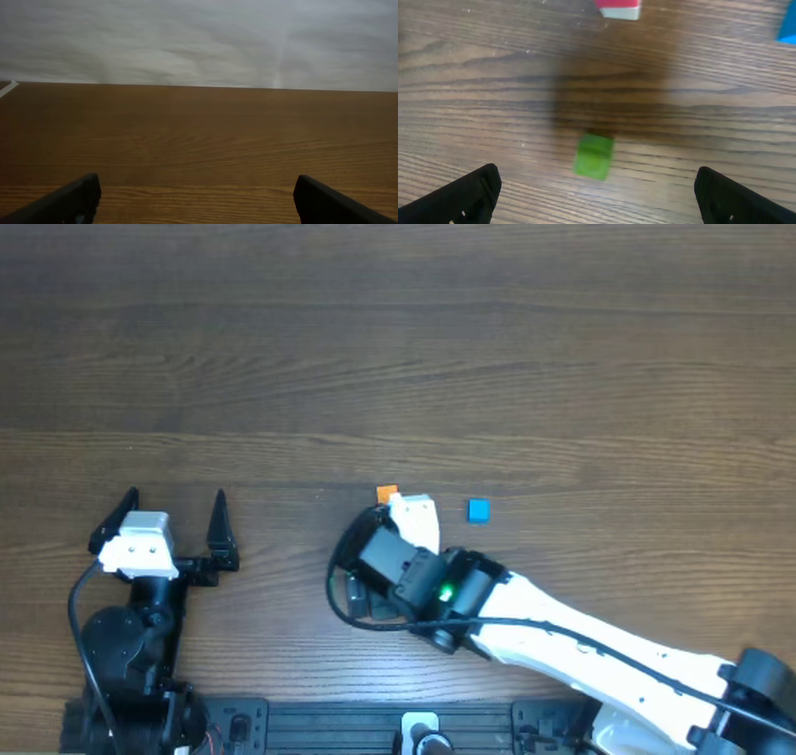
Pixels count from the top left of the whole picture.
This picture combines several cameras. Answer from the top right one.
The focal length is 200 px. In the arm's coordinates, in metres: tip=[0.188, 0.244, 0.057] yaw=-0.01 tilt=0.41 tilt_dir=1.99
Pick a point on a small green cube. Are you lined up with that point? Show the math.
Small green cube: pixel (594, 155)
Spot straight below the gripper: (611, 144)
Offset right in the image ≈ -0.012 m
Offset up in the image ≈ -0.006 m
Image right, in the arm's axes = (cos(yaw), sin(yaw)) = (cos(-0.01), sin(-0.01)) = (1.000, -0.010)
Image up, in the arm's axes = (-sin(yaw), cos(yaw)) = (0.010, 1.000)
Move = offset right × image right + offset up × image up = -0.012 × (1.000, -0.010) + (-0.006) × (0.010, 1.000) = (-0.012, -0.006) m
Goal = tip + move = (0.188, 0.244) + (-0.012, -0.006) = (0.176, 0.238) m
Length of the move = √((-0.012)² + (-0.006)²) = 0.013 m
Lined up (within 0.02 m)? 0.013 < 0.02, so yes
